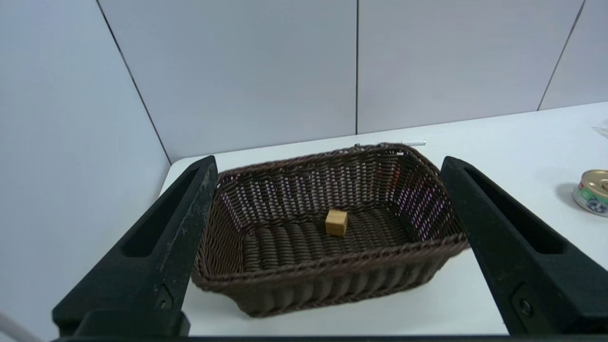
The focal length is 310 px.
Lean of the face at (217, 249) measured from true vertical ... 11 deg
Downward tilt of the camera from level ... 39 deg
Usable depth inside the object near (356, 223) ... 0.099m
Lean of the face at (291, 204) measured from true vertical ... 19 deg
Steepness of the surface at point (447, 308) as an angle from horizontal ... 0 deg
